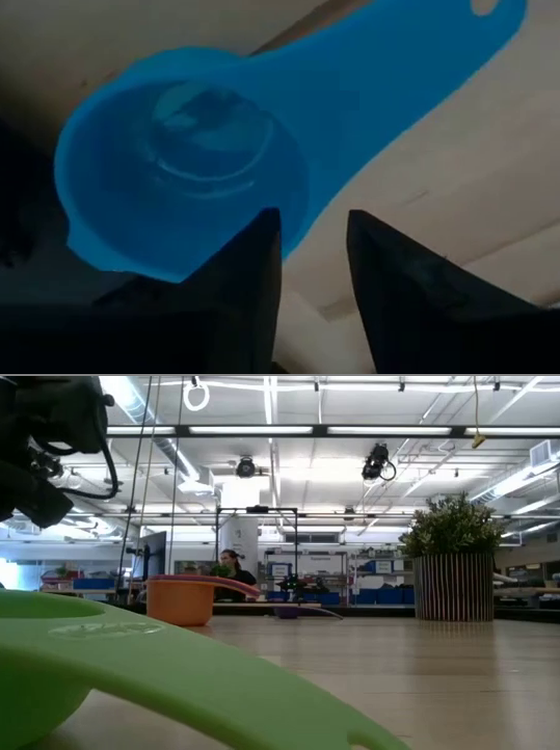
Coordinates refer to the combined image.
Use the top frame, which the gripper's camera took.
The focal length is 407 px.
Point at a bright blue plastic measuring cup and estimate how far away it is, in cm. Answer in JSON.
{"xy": [186, 175], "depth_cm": 15.0}
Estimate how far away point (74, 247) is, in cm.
12.5
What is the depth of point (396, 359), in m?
0.073
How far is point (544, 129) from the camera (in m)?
0.153
